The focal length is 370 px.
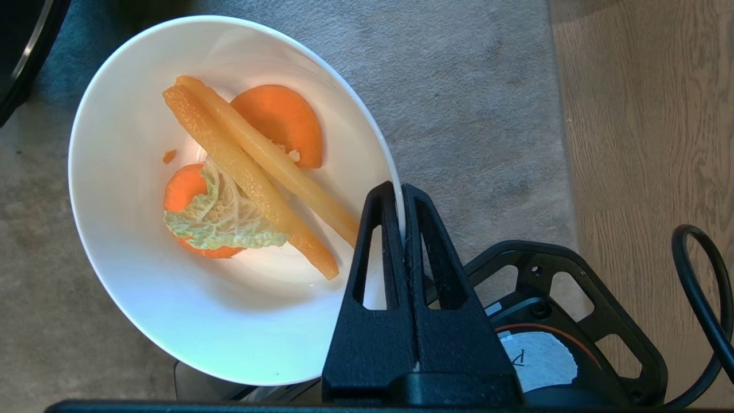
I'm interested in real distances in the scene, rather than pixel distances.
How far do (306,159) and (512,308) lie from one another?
165 mm

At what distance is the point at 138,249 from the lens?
139 mm

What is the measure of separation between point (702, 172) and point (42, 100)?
1313mm

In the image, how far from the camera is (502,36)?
2.157 ft

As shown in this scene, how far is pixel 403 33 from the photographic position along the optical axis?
66.8cm

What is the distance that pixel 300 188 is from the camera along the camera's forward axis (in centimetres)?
13.0

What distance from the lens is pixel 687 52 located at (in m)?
0.643

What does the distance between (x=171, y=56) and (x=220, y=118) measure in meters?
0.023

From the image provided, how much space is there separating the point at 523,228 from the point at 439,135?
25.5 centimetres

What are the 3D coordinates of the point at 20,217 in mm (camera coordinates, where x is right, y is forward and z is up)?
(-772, 807, -20)

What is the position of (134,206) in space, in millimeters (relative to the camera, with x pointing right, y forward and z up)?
(-88, 138, 1)

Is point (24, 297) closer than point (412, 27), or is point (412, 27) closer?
point (412, 27)

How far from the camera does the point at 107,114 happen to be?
11.7 centimetres

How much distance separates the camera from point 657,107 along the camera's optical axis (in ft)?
2.192

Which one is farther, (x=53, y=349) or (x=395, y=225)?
(x=53, y=349)

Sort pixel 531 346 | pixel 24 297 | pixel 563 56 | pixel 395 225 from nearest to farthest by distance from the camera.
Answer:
pixel 395 225 → pixel 531 346 → pixel 563 56 → pixel 24 297

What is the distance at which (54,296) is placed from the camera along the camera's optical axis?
84.5cm

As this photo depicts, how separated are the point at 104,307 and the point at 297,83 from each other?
0.958 metres

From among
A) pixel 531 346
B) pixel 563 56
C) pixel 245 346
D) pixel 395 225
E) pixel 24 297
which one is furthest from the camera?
pixel 24 297

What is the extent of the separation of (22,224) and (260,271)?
0.973 m

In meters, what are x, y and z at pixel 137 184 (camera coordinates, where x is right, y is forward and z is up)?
(-0.087, 0.138, 0.009)

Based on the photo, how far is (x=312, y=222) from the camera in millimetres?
142

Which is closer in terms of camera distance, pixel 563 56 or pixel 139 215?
pixel 139 215
